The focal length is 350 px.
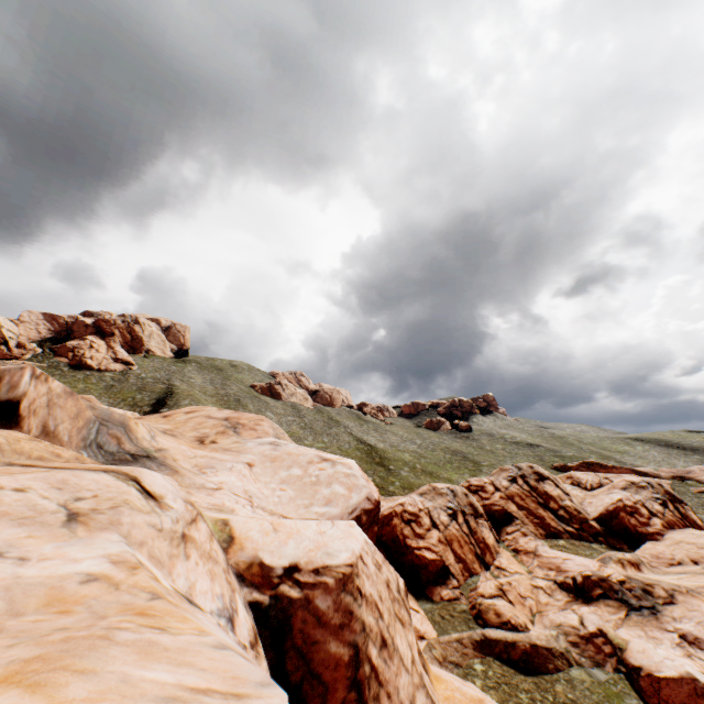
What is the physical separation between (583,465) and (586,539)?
30.9 meters

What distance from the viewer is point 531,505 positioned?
45.0 metres

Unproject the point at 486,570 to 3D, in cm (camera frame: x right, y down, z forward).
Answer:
(1345, 2179, 3512)

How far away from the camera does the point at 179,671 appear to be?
104 inches

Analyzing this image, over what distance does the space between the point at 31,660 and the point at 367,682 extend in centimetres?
939

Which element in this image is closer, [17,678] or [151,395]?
[17,678]

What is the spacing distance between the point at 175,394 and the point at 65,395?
63.8 meters

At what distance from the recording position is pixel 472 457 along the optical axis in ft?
242

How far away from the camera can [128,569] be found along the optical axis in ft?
15.8

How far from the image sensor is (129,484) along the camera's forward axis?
777 centimetres

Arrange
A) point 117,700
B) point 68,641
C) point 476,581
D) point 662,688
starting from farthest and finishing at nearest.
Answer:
point 476,581 → point 662,688 → point 68,641 → point 117,700

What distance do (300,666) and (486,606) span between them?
27.1 m

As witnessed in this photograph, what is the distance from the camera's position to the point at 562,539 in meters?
42.0

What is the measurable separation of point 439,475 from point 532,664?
37.5 meters

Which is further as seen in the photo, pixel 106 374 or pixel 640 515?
pixel 106 374

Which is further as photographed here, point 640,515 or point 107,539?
point 640,515

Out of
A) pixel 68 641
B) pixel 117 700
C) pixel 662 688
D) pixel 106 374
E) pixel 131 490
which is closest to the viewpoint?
pixel 117 700

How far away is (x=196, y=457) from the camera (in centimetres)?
1808

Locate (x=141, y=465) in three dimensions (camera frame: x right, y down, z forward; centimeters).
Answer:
(-820, 443, 1370)

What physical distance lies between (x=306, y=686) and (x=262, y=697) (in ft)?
26.8

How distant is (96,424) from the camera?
43.8 feet

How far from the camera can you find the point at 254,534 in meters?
10.5

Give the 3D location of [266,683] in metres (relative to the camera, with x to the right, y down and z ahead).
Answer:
(-0.65, 2.55, 2.70)
